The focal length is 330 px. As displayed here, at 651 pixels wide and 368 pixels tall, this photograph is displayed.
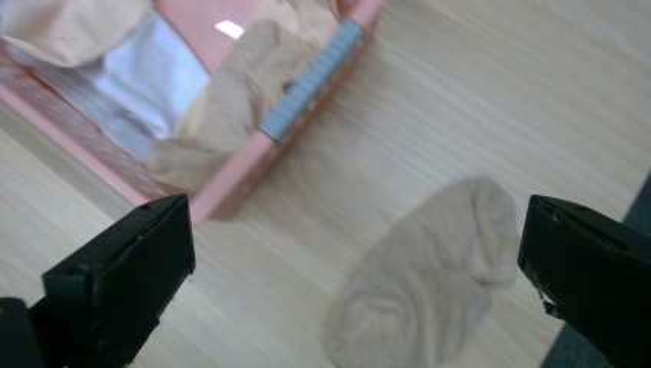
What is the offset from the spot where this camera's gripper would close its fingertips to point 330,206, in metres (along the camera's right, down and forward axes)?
(-0.005, 0.010, 0.130)

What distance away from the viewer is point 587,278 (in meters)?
0.067

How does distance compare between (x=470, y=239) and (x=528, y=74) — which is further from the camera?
(x=528, y=74)

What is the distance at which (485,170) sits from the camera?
246 mm

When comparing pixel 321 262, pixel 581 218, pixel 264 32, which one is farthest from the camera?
pixel 264 32

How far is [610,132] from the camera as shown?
250 mm

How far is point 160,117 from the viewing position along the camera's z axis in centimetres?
23.3

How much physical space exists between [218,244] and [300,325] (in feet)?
0.263

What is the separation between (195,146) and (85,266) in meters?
0.187

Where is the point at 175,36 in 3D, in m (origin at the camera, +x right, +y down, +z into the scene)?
(-0.117, -0.116, 0.261)

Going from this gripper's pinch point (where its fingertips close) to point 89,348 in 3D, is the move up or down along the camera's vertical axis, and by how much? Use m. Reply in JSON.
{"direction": "down", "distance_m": 0.021}

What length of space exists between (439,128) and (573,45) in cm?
13.2

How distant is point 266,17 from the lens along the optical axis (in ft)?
0.871

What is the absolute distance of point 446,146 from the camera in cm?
25.0

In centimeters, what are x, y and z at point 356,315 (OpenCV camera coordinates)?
(2.2, 9.0, 22.7)

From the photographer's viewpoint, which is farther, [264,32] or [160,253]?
[264,32]

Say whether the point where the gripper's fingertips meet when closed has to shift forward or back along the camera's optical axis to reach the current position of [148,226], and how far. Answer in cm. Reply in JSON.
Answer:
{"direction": "back", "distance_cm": 4.1}

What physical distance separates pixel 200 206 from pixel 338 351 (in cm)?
13.8

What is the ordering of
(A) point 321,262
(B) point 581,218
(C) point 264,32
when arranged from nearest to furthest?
(B) point 581,218 < (A) point 321,262 < (C) point 264,32

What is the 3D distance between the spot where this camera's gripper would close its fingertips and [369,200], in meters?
0.132

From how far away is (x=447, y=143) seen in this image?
0.821ft

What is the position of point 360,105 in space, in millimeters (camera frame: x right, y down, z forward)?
(27, -61, 258)

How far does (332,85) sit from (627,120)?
225mm

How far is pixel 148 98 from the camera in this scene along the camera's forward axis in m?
0.236

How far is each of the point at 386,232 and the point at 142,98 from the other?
19.6 centimetres

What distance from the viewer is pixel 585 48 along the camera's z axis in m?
0.264

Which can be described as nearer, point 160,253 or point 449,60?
point 160,253
